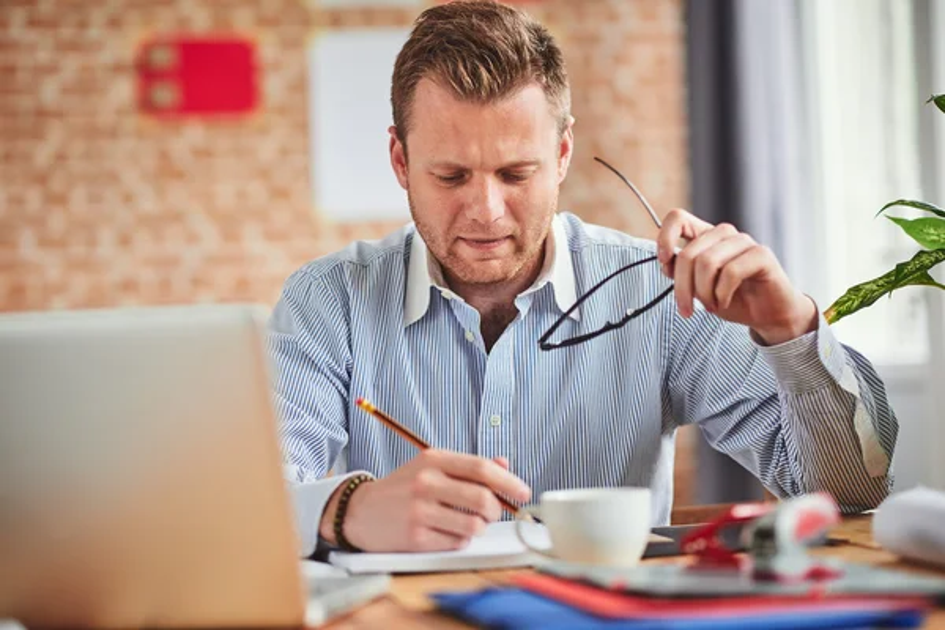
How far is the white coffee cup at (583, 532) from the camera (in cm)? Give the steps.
Endpoints: (515, 527), (651, 527)
Real size ≈ 12.2 cm
Size in pixels = 651 - 515 = 136 px
Focal length ≈ 1190 px
Distance from the camera = focal length * real size / size in pixels = 1190 * 12.2 / 136 = 106.8 cm
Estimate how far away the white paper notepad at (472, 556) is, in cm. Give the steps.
Endpoints: (328, 558), (549, 541)
Real size ≈ 22.2 cm
Size in pixels = sqrt((549 - 328)^2 + (558 - 541)^2) = 222 px
Distance from the camera = focal length * real size / size in pixels = 1190 * 22.2 / 222 = 119.0 cm
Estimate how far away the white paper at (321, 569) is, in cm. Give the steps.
Endpoints: (300, 570), (345, 571)
Real size ≈ 4.4 cm
Size in pixels = sqrt((345 - 300)^2 + (571 - 570)^2) = 45 px
Distance from the camera = focal length * real size / size in pixels = 1190 * 4.4 / 45 = 116.4 cm
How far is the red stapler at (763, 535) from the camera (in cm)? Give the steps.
Endpoints: (682, 541), (837, 524)
Real size ≈ 12.2 cm
Size in pixels = sqrt((837 - 682)^2 + (541 - 524)^2) = 156 px
Distance from the camera = focal length * real size / size in pixels = 1190 * 12.2 / 156 = 93.1 cm
